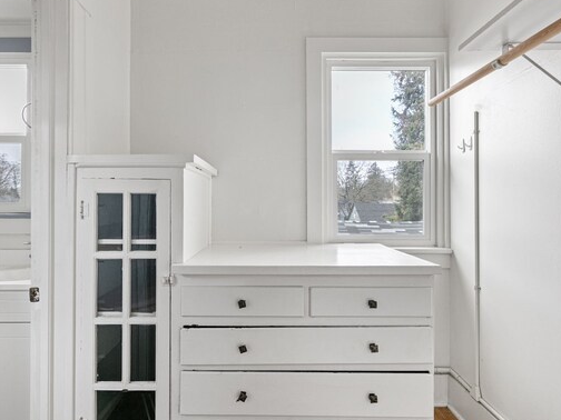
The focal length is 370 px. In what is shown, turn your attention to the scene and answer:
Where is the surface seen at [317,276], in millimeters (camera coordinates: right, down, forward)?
(144, 259, 1477)

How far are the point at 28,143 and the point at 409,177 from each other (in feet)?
7.84

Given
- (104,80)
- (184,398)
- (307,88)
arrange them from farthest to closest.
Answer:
(307,88) → (104,80) → (184,398)

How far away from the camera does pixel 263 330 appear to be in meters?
1.47

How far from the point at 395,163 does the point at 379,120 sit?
0.97 ft

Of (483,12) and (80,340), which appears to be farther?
(483,12)

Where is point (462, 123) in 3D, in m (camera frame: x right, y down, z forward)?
(1.02, -0.48, 2.13)

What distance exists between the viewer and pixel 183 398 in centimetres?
146

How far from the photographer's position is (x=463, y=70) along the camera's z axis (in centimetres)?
209

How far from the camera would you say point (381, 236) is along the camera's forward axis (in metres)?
2.37

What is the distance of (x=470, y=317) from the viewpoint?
2.07 meters

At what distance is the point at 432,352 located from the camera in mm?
1499

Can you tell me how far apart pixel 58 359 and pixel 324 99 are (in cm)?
195

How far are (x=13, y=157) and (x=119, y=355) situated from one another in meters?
1.57

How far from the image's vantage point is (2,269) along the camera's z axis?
2.08 meters

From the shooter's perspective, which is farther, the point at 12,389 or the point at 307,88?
the point at 307,88

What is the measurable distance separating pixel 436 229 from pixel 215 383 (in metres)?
1.59

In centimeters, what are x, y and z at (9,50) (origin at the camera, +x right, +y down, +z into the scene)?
(-166, -98, 219)

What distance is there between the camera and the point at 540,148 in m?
1.52

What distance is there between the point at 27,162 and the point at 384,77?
2.31 meters

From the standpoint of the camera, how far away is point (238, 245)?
85.6 inches

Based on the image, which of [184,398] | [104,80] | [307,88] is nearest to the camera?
[184,398]
